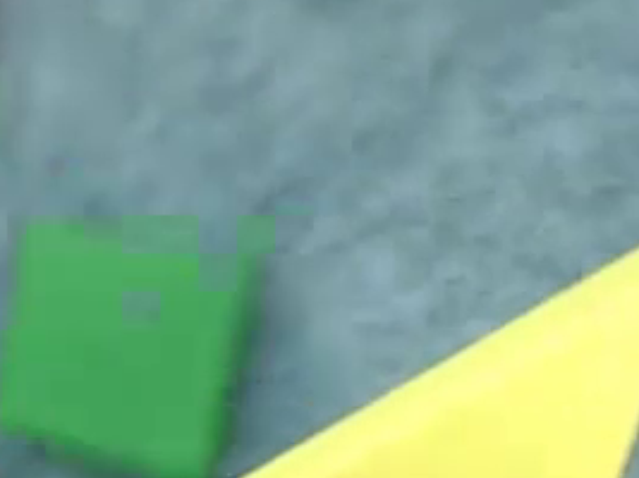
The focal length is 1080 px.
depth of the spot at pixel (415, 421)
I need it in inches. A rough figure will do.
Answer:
4 inches.
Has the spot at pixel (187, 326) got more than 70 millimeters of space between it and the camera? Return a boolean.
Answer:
True
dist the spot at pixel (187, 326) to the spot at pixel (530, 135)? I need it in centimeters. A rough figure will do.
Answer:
The distance is about 6 centimeters.
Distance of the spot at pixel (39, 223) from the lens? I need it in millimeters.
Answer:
It's 159 millimeters away.
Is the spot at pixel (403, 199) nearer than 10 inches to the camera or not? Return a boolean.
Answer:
True
